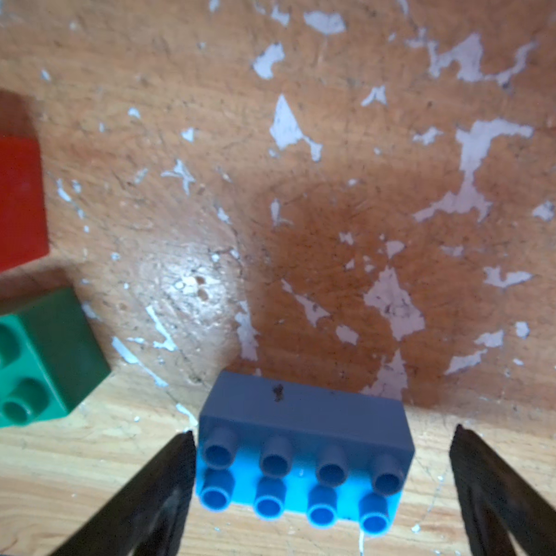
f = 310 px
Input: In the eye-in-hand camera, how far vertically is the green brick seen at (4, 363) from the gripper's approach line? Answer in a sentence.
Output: Moving 3 centimeters up aligns it.
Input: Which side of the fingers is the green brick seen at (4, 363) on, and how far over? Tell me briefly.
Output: 9 centimeters to the left.
